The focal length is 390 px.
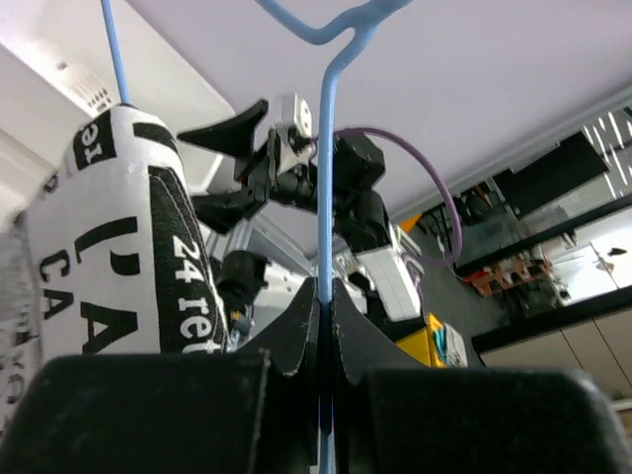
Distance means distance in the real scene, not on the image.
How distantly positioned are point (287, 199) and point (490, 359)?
3.858m

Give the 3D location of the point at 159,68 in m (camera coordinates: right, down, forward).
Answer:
(-0.294, -0.308, 0.697)

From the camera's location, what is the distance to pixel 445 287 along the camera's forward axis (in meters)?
3.917

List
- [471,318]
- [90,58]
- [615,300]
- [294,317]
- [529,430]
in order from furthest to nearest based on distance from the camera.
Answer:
[471,318], [615,300], [90,58], [294,317], [529,430]

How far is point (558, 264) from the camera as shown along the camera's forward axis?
3821 mm

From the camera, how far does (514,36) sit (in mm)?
624

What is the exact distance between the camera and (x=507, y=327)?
3710mm

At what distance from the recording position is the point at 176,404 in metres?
0.032

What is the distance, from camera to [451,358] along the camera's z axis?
2295mm

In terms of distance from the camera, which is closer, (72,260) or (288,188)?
(72,260)

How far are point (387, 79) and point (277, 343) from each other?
69.1 cm

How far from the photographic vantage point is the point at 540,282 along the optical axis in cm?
393.3

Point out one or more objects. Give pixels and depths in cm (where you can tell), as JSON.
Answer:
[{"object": "print trousers", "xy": [110, 247], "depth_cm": 15.9}, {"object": "hanger wire", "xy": [326, 178]}]

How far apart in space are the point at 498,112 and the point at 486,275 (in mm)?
3986

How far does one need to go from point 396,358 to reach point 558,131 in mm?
781

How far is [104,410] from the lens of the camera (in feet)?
0.104

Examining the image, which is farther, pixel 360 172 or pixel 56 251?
pixel 360 172

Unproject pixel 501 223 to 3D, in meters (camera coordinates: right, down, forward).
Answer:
(1.973, -0.152, 4.207)
